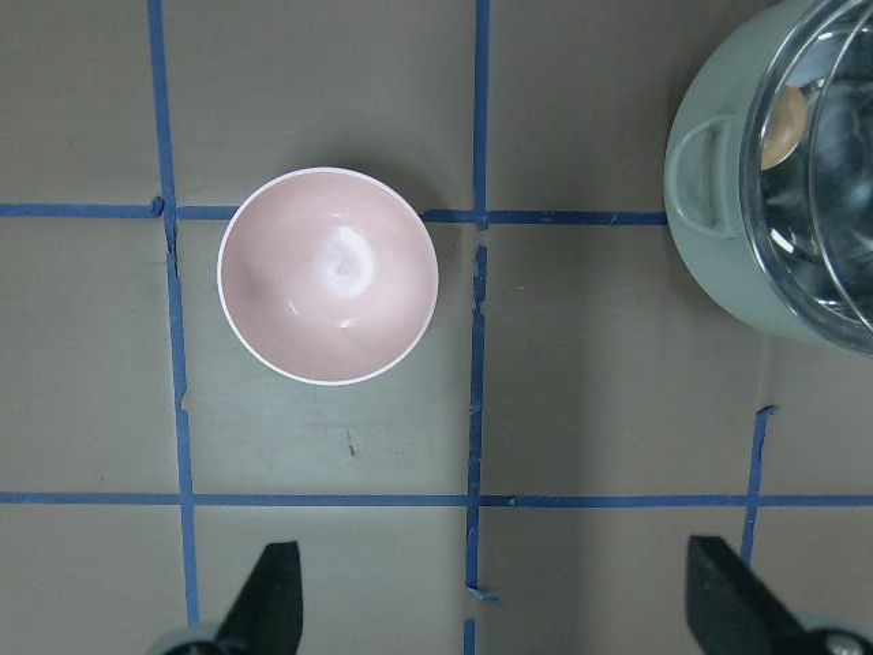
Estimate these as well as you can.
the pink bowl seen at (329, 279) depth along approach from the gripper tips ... 13.1 inches
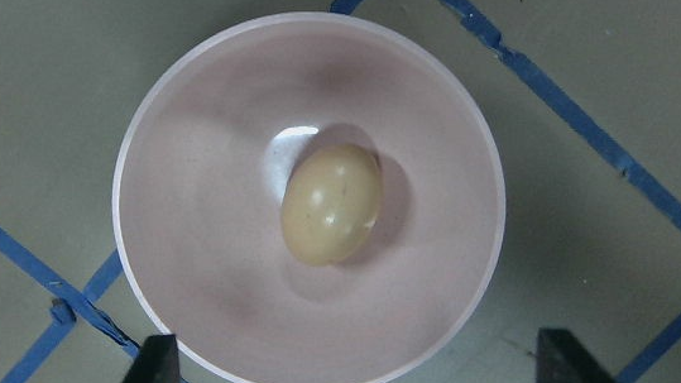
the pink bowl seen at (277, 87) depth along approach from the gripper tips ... 4.5 inches
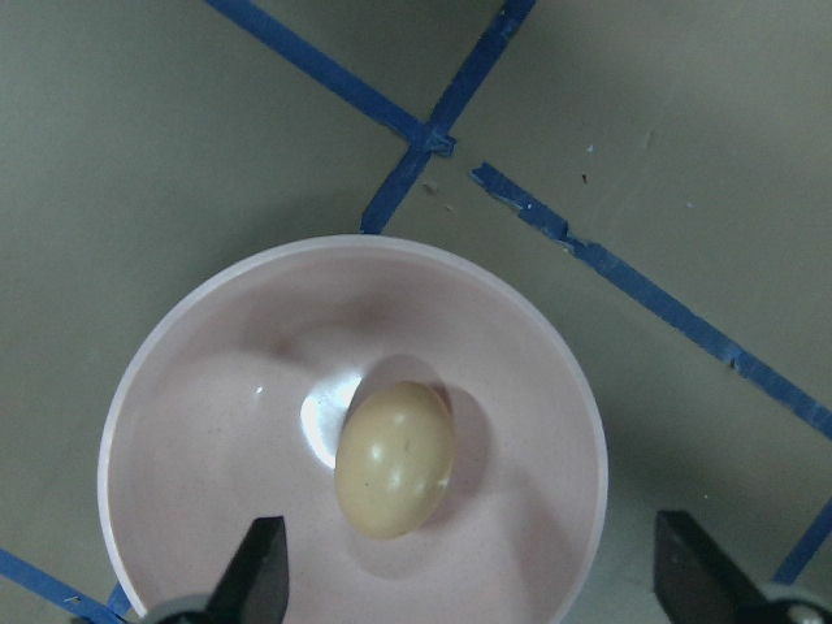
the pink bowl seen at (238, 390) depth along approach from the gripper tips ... 2.2 inches
